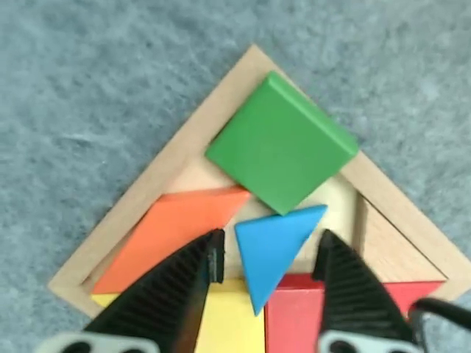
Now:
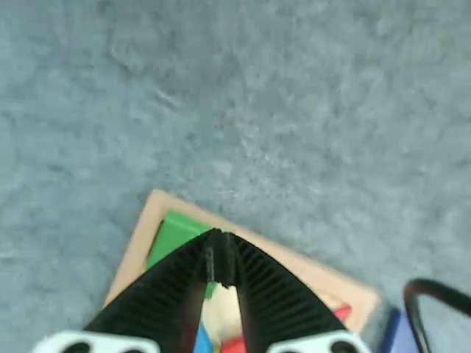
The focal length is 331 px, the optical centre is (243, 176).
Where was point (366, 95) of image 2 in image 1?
out of view
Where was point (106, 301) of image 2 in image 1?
[208, 230]
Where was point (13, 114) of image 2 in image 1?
out of view
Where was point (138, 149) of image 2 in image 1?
[319, 27]
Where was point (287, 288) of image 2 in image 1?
on the gripper
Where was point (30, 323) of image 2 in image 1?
[89, 233]
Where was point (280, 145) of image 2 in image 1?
out of view
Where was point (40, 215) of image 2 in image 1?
[143, 89]
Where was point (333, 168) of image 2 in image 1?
out of view
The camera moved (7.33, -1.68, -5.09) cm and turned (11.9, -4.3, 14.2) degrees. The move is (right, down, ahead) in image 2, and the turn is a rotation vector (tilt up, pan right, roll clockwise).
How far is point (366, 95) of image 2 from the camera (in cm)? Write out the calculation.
Same point in image 1: out of view, so can't triangulate
Depth by eye ≈ 15.6 cm
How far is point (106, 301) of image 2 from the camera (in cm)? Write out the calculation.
Same point in image 1: (208, 230)
Lens distortion: small
Without the rotation = (208, 230) rotated by (-11.9, 4.3, -14.2) degrees = (255, 308)
Parallax in x = 255 - 106 = 149 px
Pixels from centre = 255 - 243 = 12 px
Depth = (focal length × move right - pixels from centre × move ahead) / parallax = (331 × 7.33 - 12 × (-5.09)) / 149 = (2426.23 - (-61.08)) / 149 = 2487.31 / 149 = 16.7 cm
